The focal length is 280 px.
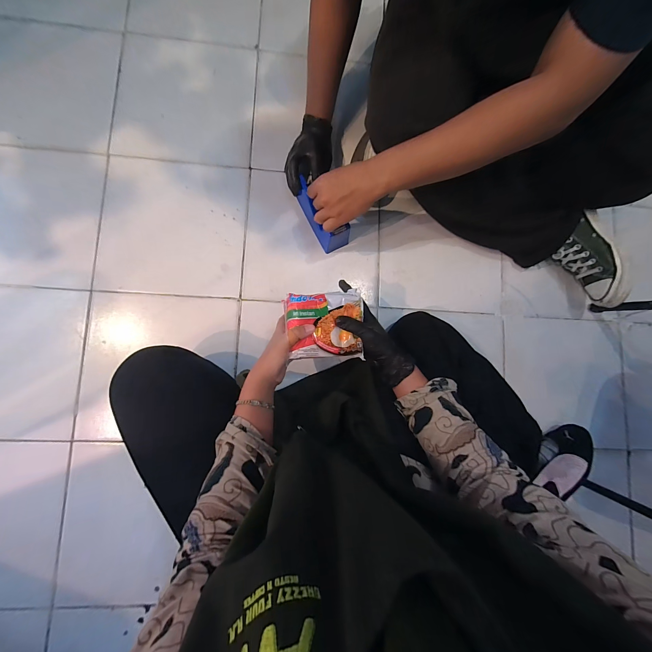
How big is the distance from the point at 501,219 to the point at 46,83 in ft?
3.447

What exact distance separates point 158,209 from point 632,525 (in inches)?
49.53

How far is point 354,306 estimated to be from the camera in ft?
1.429

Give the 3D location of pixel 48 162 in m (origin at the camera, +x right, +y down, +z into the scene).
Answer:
(-0.558, -0.329, 0.558)

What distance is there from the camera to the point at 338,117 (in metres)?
0.647

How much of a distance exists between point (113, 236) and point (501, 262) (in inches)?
34.19

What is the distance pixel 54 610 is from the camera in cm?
52.2

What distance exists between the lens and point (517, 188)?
0.594 metres

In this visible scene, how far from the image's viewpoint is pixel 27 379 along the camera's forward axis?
0.558 meters

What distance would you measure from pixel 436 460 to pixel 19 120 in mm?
1028

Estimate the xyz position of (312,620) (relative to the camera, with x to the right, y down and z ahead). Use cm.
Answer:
(-0.8, 17.4, 16.5)

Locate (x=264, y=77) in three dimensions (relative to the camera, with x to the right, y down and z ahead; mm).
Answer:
(-140, -571, 637)

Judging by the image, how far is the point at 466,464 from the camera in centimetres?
34.7

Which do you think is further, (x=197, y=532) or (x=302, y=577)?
(x=197, y=532)

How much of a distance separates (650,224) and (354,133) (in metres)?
0.949

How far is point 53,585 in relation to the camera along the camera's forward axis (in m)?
0.525

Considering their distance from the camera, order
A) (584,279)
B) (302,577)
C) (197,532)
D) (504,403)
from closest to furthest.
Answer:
(302,577) < (197,532) < (504,403) < (584,279)

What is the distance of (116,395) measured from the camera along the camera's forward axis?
1.362 feet

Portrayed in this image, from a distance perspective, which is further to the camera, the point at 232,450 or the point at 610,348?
the point at 610,348

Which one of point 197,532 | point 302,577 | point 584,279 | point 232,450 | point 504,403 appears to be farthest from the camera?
point 584,279

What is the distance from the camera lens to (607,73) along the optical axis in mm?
332

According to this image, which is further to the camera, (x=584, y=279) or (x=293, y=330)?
(x=584, y=279)

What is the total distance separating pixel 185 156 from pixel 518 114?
0.616 m
